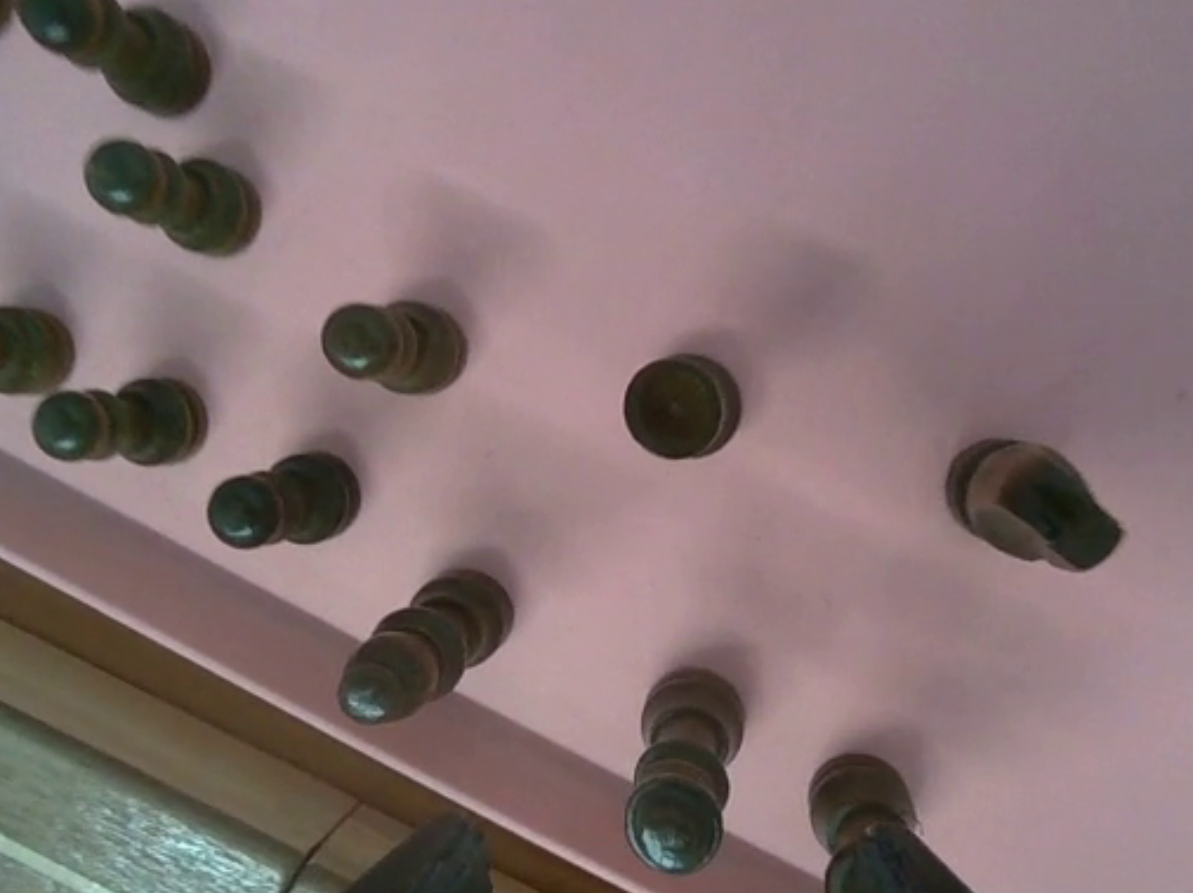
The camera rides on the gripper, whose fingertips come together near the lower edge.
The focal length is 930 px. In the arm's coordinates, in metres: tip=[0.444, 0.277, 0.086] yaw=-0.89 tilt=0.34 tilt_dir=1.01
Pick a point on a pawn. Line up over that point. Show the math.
Pawn: pixel (201, 201)
Going straight down, the gripper lands at: (698, 783)
Offset right in the image ~ -0.082 m
Offset up in the image ~ 0.081 m
Image right, in the arm's axes = (cos(yaw), sin(yaw)) = (cos(-0.89), sin(-0.89)) = (0.629, -0.777)
Image up, in the arm's axes = (-sin(yaw), cos(yaw)) = (0.777, 0.629)
Move = offset right * image right + offset up * image up = -0.082 * (0.629, -0.777) + 0.081 * (0.777, 0.629) = (0.011, 0.115) m
New position = tip + move = (0.444, 0.277) + (0.011, 0.115) = (0.455, 0.392) m
Distance to move = sqrt(0.011**2 + 0.115**2) = 0.116 m
Already lined up (within 0.02 m)? 0.116 >= 0.02, so no
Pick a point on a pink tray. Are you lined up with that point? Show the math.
Pink tray: pixel (1102, 220)
Going straight down, the gripper lands at: (698, 783)
Offset right in the image ~ 0.057 m
Offset up in the image ~ 0.077 m
Image right, in the arm's axes = (cos(yaw), sin(yaw)) = (cos(-0.89), sin(-0.89)) = (0.629, -0.777)
Image up, in the arm's axes = (-sin(yaw), cos(yaw)) = (0.777, 0.629)
Move = offset right * image right + offset up * image up = 0.057 * (0.629, -0.777) + 0.077 * (0.777, 0.629) = (0.096, 0.004) m
New position = tip + move = (0.444, 0.277) + (0.096, 0.004) = (0.540, 0.281) m
Distance to move = sqrt(0.096**2 + 0.004**2) = 0.096 m
Lined up (within 0.02 m)? 0.096 >= 0.02, so no
